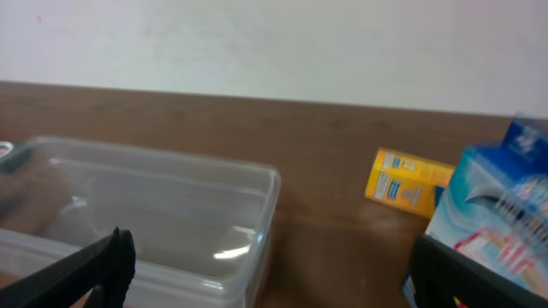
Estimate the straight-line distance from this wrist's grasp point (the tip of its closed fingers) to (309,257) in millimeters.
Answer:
234

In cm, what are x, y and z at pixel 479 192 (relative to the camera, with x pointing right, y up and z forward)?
(13.0, -2.5, 17.3)

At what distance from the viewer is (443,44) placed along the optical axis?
493 mm

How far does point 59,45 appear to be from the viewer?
690mm

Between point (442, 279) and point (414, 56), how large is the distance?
1.750 feet

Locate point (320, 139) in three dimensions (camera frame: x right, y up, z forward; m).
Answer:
(0.088, 0.023, 0.495)

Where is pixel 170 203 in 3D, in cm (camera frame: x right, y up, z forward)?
(-12.5, -6.3, 34.6)

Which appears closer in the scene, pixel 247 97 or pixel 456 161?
pixel 456 161

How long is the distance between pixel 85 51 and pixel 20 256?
1.964 ft

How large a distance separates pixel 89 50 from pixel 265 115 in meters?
0.481

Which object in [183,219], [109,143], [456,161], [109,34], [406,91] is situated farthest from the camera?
[109,34]

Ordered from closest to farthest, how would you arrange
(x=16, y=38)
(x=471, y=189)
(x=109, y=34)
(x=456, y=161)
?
(x=471, y=189) < (x=456, y=161) < (x=109, y=34) < (x=16, y=38)

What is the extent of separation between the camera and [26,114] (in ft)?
1.952

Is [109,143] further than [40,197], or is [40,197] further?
[109,143]

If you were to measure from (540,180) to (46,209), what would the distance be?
1.662 feet

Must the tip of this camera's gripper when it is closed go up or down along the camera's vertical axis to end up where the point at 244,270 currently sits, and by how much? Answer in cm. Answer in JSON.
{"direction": "down", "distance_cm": 4.8}

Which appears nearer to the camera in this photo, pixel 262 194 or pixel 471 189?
pixel 471 189

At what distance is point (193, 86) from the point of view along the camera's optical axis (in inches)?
26.16

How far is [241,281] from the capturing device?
19.2 centimetres

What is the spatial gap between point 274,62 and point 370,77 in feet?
0.649

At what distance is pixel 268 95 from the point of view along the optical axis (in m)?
0.631

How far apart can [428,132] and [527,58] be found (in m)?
0.202

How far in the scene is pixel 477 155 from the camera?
0.176 metres

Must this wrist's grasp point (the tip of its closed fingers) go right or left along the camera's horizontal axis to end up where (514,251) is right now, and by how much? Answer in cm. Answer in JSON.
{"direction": "right", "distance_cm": 14.1}

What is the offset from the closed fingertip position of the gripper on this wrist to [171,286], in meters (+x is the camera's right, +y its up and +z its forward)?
(-0.072, -0.062, 0.106)

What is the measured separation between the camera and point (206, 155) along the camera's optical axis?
1.527 ft

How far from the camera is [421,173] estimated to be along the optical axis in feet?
1.099
